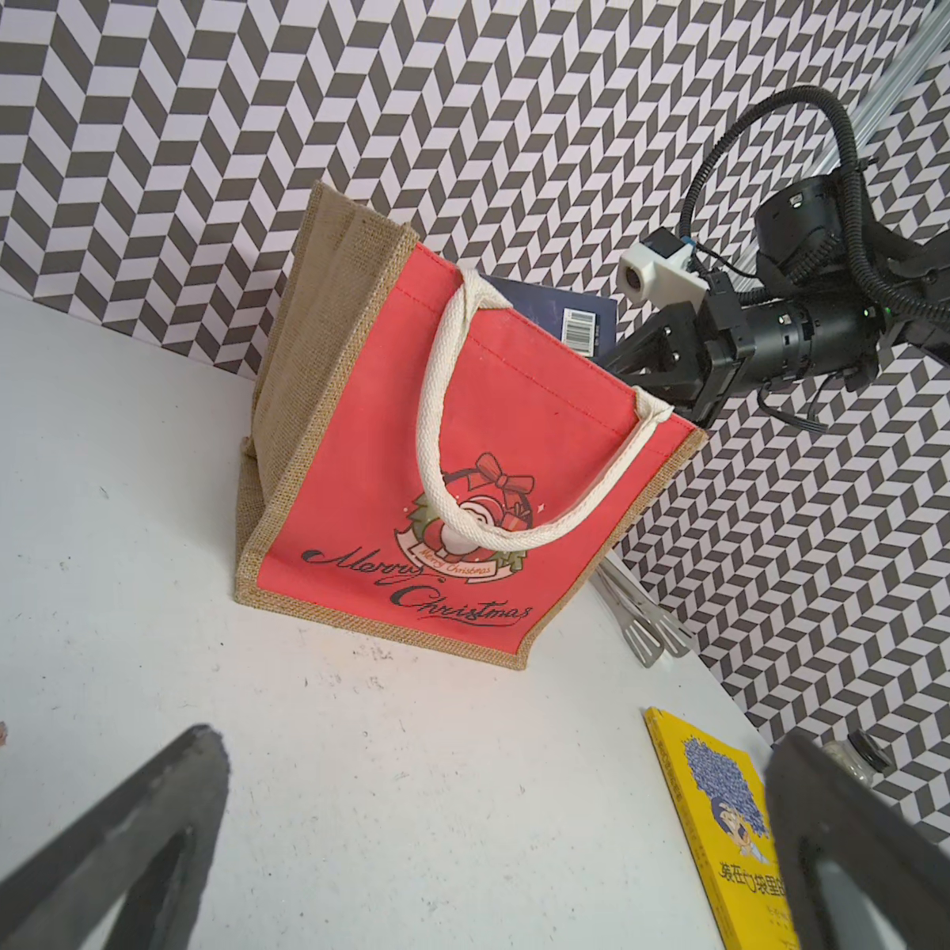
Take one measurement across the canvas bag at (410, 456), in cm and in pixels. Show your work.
Physical size ≈ 23.8 cm
Opposite edges: (300, 616), (512, 310)
Size in the image = √((512 − 300)² + (616 − 310)²) = 372 px
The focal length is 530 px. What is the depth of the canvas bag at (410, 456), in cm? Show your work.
Depth = focal length × physical size / size in the image = 530 × 23.8 / 372 = 33.9 cm
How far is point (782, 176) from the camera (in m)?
0.773
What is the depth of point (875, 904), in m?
0.068
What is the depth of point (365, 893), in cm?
27.2
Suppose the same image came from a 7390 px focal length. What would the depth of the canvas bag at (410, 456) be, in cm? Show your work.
Depth = focal length × physical size / size in the image = 7390 × 23.8 / 372 = 472.8 cm
